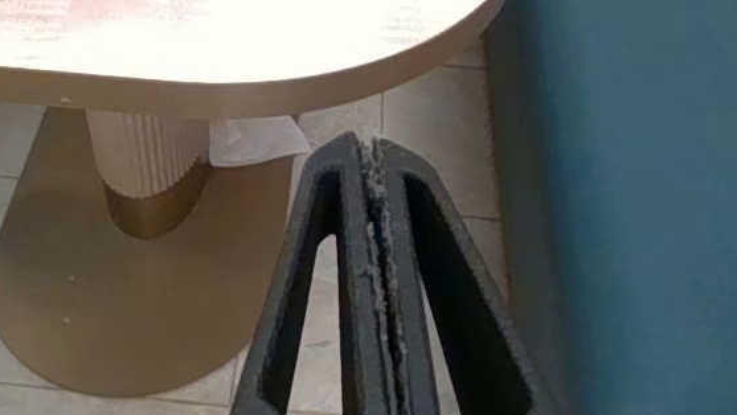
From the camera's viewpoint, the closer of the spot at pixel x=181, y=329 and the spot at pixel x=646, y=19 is the spot at pixel x=646, y=19.
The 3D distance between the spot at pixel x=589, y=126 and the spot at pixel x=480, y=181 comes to 50 cm.
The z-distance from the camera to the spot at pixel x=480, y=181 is 126 cm.
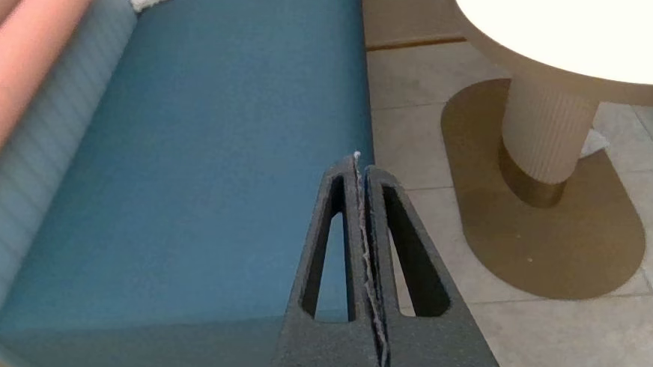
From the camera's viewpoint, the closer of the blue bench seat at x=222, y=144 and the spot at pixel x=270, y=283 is the spot at pixel x=270, y=283.
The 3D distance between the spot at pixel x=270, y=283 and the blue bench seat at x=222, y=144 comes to 26 cm.
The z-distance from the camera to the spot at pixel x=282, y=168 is 69 cm.
